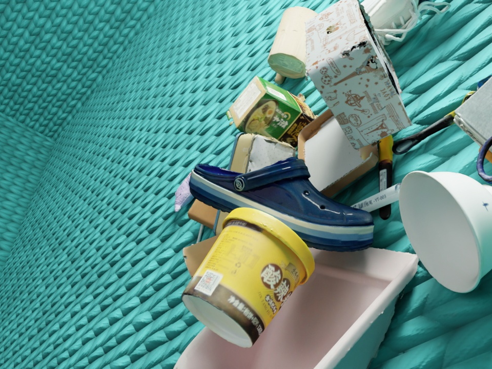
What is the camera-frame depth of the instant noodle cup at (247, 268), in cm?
52.4
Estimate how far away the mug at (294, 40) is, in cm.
90.5
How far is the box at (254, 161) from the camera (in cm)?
71.2
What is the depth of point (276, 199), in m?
0.534
